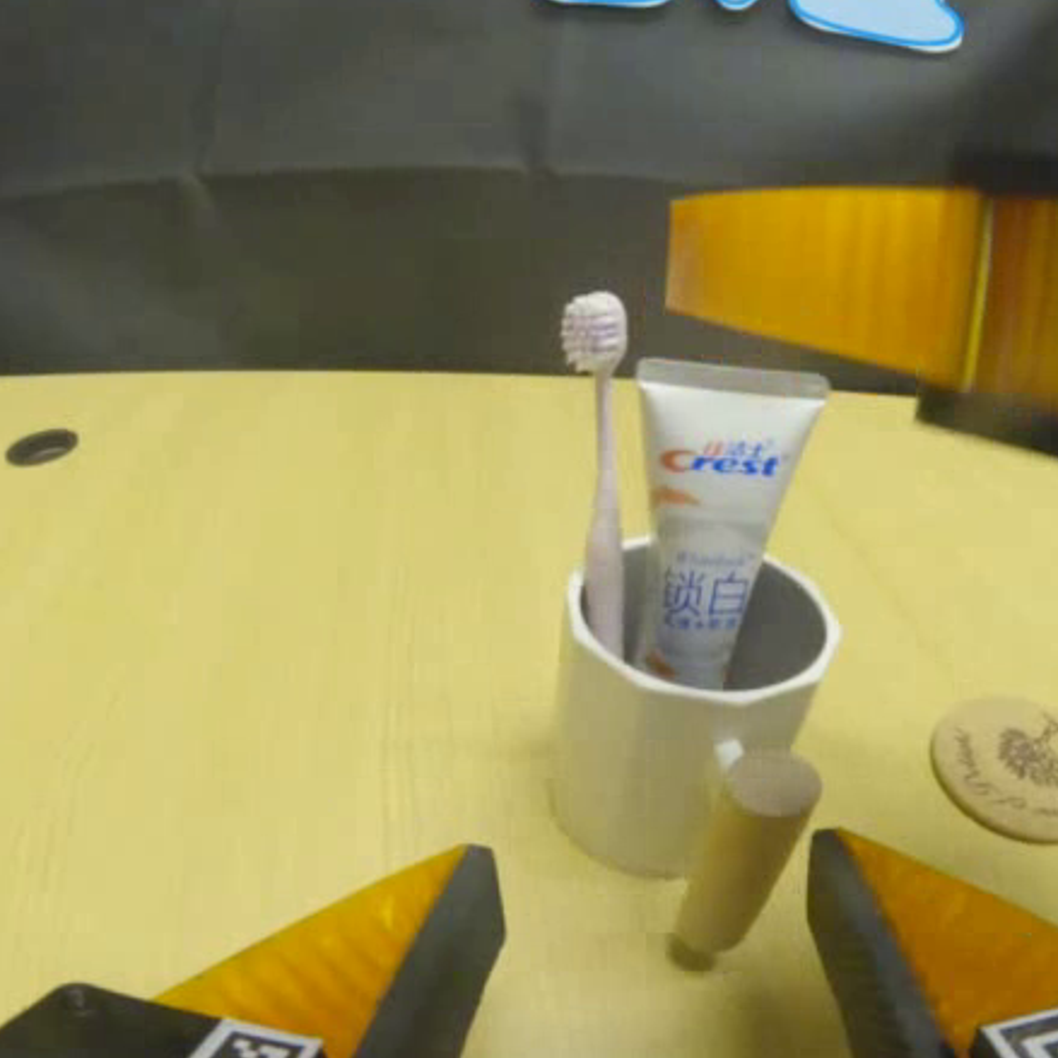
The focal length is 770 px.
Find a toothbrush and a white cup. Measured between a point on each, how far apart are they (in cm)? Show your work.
Toothbrush: at (598, 312), depth ≈ 23.4 cm
White cup: at (651, 726), depth ≈ 22.4 cm
Difference across the image ≈ 14.5 cm
Depth difference = 23.4 − 22.4 = 1.0 cm
Straight-line distance = √(difference across the image² + depth difference²) = √(14.5² + 1.0²) = 14.5 cm
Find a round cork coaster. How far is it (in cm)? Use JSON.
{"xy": [1025, 770], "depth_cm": 33.7}
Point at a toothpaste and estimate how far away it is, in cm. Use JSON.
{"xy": [726, 413], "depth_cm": 22.4}
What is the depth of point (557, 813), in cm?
27.8
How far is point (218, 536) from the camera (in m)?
0.407
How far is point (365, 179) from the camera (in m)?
0.589
